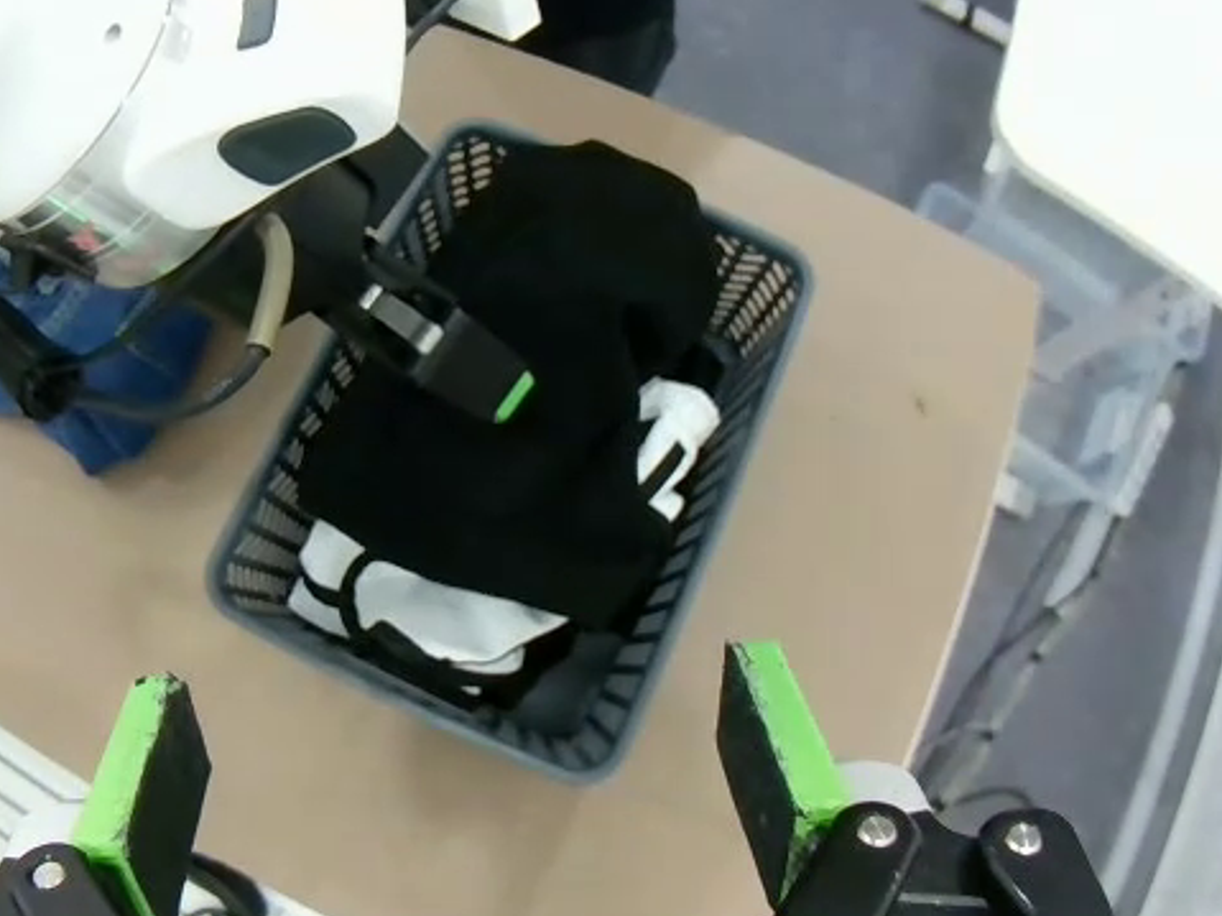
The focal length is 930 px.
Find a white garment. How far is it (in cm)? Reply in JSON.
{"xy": [470, 628], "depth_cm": 44.1}
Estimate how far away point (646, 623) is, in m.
0.491
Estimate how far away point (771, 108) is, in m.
1.647
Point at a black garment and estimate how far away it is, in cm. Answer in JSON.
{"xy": [580, 256], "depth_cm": 40.1}
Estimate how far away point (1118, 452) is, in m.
1.395
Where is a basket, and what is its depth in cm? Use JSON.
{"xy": [761, 271], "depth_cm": 50.7}
